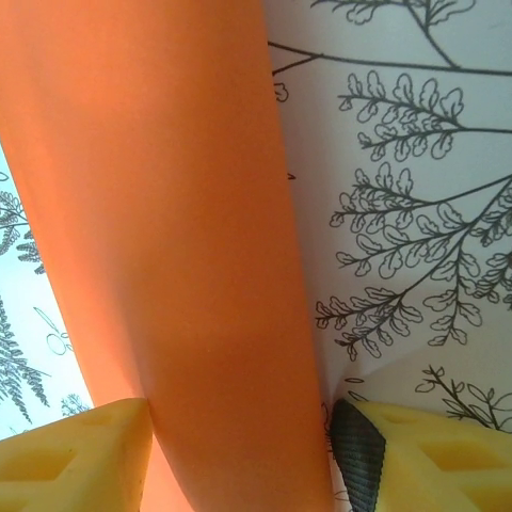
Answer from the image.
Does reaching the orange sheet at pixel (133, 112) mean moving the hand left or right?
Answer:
Left, I think.
